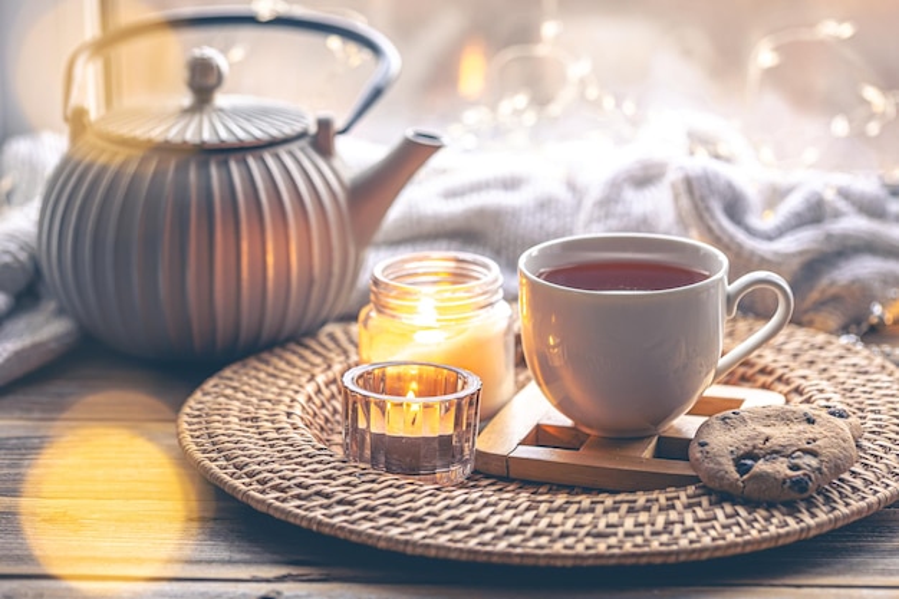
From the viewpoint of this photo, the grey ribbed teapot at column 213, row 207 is 87.9 cm away.
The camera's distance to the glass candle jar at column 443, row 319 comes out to 85.0 cm.
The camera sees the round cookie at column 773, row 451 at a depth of 75.3 cm.
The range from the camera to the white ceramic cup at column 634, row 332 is 76.4 cm.
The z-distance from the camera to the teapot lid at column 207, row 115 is 90.6 cm.
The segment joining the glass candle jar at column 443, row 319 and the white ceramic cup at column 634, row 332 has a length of 11.6 cm.
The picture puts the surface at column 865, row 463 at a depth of 76.9 cm.
